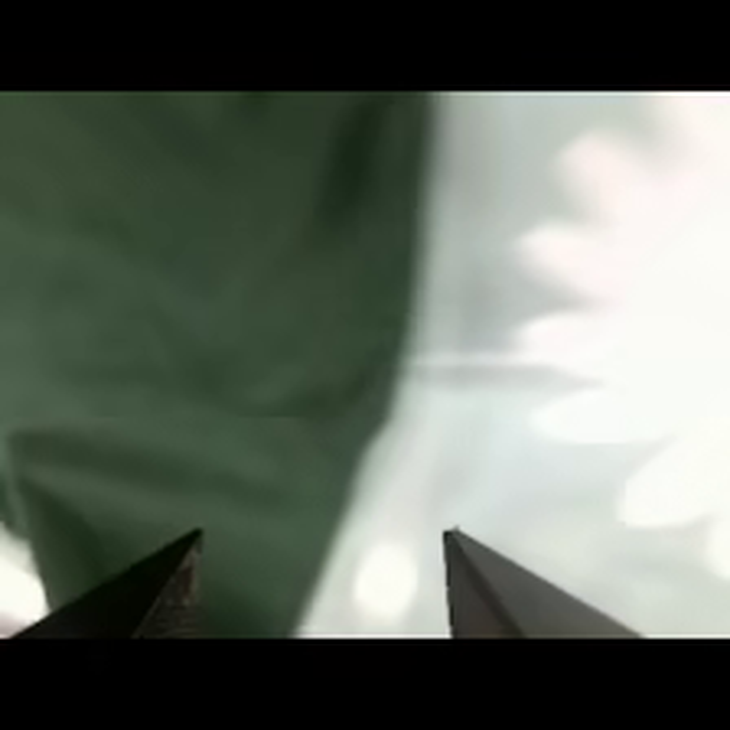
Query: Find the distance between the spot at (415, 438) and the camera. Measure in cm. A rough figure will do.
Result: 21 cm
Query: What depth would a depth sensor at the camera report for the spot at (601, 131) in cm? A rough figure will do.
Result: 14 cm
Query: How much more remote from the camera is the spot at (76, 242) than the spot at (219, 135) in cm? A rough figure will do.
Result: 5 cm
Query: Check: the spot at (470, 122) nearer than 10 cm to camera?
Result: nope
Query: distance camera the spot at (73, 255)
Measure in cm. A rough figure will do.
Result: 24 cm
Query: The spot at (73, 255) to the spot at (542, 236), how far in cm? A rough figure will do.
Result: 15 cm
